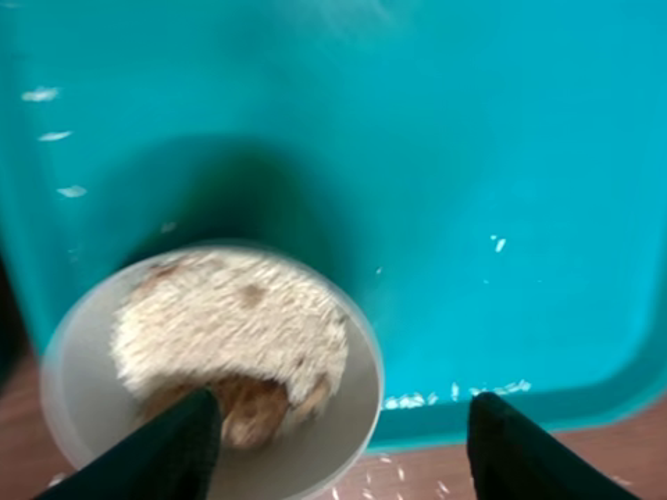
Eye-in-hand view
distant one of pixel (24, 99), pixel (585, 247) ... pixel (585, 247)
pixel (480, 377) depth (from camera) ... 23 centimetres
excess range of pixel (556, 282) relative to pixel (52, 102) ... 4 centimetres
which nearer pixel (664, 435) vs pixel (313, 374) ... pixel (313, 374)
